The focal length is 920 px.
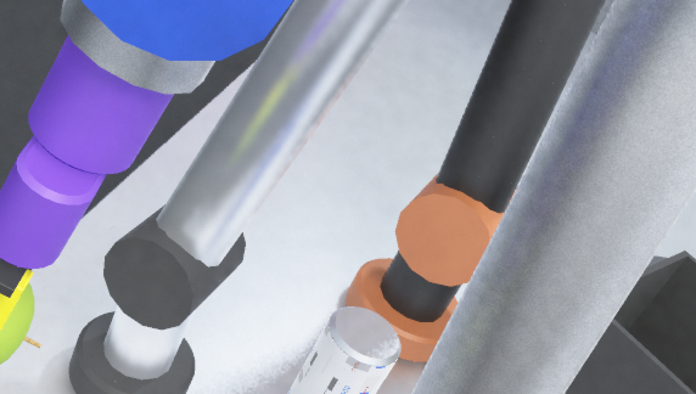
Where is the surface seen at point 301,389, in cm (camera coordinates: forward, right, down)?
(78.8, -4.0, 16.6)

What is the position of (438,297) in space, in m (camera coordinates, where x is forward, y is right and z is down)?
(0.935, 0.092, 0.102)

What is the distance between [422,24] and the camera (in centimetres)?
172.3

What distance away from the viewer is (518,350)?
44.6 cm

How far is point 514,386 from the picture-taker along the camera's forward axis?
45.7cm

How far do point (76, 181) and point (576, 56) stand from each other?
521 millimetres

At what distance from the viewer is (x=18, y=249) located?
0.417 meters

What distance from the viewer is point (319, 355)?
2.514 feet

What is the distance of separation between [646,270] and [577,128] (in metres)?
0.484

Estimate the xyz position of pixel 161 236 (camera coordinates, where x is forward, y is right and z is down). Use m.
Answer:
(0.662, -0.136, 0.029)

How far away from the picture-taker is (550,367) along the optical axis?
1.472ft

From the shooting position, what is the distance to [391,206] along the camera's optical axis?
1.176 metres

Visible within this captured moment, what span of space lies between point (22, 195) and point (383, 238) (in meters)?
0.733

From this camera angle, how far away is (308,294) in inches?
38.19

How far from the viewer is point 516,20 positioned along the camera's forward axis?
79.3cm
